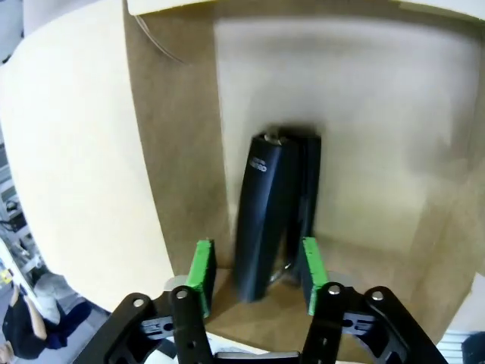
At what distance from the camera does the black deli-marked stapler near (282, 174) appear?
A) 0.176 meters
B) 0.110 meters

A

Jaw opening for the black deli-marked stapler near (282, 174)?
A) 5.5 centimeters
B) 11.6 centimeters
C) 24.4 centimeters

A

